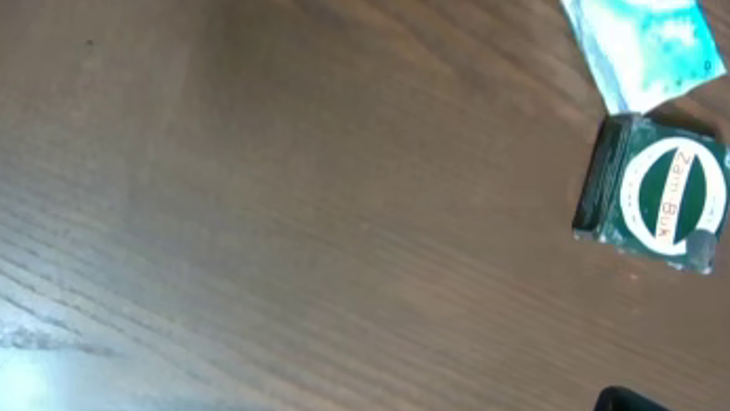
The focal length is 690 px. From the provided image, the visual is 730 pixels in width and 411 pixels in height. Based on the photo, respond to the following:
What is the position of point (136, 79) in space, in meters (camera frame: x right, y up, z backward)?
(-0.105, 0.058, -0.302)

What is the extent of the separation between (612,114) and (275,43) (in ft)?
0.578

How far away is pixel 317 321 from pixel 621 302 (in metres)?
0.161

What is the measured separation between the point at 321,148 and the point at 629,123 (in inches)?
5.90

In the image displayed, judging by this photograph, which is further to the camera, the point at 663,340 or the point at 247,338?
the point at 663,340

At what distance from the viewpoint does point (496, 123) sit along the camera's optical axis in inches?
14.02

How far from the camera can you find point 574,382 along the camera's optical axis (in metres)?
0.378

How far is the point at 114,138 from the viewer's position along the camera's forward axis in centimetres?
30.1

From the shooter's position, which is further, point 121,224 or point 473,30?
point 473,30

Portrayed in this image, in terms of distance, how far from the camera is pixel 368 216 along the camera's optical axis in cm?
34.0

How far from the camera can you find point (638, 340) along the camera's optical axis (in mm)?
387

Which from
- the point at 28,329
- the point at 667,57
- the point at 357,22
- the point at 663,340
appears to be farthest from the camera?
the point at 663,340

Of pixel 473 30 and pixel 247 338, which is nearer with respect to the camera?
pixel 247 338

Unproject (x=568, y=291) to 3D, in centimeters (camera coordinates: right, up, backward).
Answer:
(10.1, -4.4, -37.4)

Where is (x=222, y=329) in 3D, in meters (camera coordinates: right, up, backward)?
(-0.068, -0.059, -0.322)

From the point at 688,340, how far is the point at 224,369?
246mm

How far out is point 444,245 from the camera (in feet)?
1.155

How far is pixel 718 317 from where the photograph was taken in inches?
15.75

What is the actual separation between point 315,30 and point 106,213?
0.131 metres

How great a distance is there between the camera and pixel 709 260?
0.364 metres

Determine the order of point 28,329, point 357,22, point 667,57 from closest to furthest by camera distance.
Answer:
point 28,329 → point 357,22 → point 667,57

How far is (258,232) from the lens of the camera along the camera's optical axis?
1.064 feet

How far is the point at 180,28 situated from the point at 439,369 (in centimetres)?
21.0
